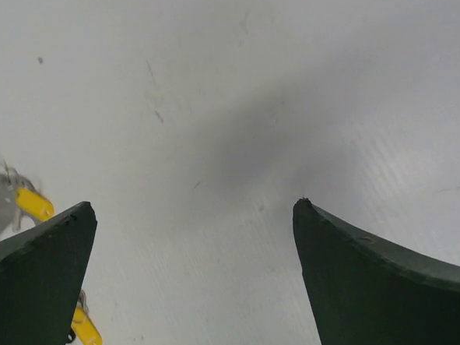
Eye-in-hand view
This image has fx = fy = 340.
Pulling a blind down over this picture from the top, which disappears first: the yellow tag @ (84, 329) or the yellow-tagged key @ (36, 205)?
the yellow-tagged key

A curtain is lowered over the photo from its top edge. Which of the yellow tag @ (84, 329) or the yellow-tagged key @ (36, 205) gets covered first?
the yellow-tagged key

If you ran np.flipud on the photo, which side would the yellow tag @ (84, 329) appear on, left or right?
left

